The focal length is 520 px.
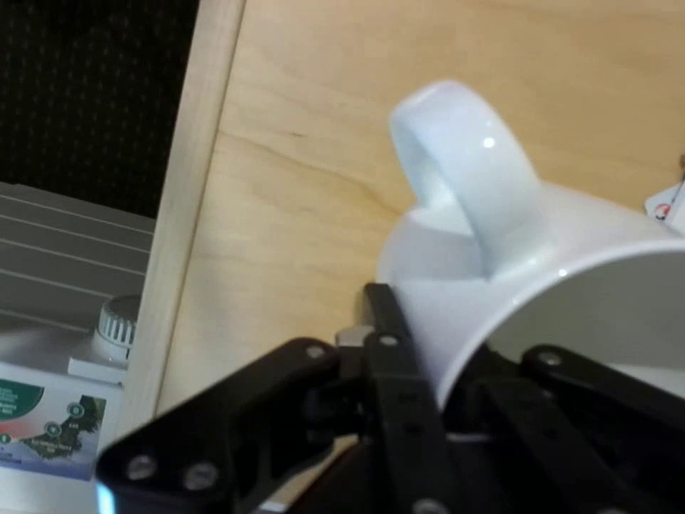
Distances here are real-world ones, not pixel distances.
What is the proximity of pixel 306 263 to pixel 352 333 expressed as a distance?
0.13 metres

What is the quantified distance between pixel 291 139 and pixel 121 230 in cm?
51.4

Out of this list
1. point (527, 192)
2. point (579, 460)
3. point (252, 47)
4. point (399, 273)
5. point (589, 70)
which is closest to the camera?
point (579, 460)

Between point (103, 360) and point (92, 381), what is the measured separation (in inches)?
0.67

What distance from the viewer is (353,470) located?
88 millimetres

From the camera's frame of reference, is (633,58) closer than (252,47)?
No

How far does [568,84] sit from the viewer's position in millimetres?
266

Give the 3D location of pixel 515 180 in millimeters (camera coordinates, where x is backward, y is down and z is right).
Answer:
(-108, -15, 35)

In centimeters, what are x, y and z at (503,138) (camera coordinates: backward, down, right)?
(-10.9, -2.4, 3.3)

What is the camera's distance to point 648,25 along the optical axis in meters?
0.26

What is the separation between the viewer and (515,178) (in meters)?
0.11

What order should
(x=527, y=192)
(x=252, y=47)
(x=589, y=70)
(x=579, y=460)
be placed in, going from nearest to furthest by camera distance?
(x=579, y=460) < (x=527, y=192) < (x=252, y=47) < (x=589, y=70)

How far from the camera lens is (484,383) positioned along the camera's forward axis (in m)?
0.11

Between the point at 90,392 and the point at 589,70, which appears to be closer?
the point at 589,70

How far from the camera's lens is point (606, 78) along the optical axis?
0.27 meters

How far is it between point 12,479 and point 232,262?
11.31 inches

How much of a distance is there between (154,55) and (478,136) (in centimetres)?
90.1

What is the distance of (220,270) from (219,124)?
2.91 inches

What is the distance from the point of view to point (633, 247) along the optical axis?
109mm

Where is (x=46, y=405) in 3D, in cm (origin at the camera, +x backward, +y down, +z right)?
(-37.3, 11.0, -21.9)

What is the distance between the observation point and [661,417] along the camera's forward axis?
0.11 metres

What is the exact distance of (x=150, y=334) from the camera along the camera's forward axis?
0.890 feet

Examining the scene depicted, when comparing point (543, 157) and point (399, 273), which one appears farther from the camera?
point (543, 157)
